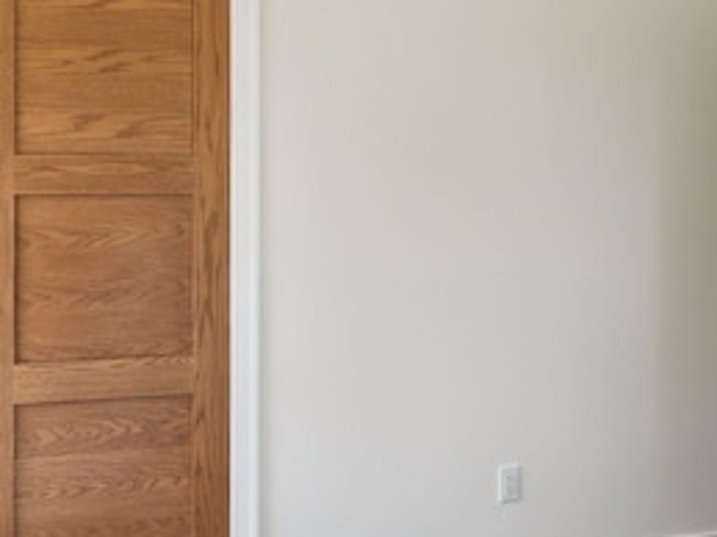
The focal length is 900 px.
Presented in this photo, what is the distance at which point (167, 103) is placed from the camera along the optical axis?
102 inches

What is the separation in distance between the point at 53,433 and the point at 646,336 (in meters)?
2.00

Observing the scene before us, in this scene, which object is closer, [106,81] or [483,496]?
[106,81]

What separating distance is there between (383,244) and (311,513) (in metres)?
0.86

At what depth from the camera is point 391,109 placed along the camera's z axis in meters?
2.84

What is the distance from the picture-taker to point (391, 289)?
2.89 m

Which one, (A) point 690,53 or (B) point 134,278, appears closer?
(B) point 134,278

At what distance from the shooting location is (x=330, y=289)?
2.81 metres

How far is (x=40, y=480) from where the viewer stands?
8.35 feet

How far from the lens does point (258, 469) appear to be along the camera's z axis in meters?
2.77

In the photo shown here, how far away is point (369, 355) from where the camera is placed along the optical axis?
2884mm

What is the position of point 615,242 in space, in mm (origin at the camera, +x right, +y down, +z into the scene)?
(850, -101, 3206)

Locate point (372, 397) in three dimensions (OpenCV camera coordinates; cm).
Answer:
(3, 40, 290)

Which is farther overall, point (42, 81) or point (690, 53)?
point (690, 53)

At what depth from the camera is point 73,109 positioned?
2473mm

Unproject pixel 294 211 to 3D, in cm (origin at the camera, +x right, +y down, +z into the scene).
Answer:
(-20, -18, 274)

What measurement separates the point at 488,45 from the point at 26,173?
1527 millimetres

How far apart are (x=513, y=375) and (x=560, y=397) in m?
0.19

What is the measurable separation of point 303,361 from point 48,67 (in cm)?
117

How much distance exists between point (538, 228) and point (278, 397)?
1.03 meters

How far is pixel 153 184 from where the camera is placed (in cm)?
259
